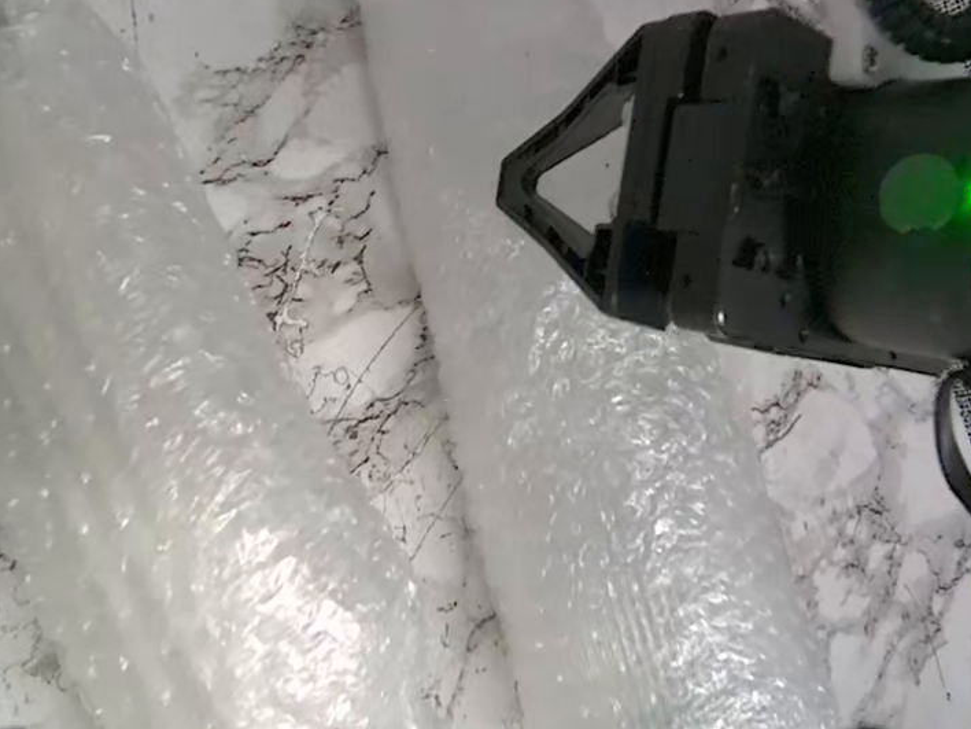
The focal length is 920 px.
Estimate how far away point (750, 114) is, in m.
0.18
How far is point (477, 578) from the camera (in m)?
0.31
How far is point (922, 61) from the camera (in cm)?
17.2
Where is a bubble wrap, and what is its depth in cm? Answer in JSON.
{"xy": [205, 553], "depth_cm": 18.8}
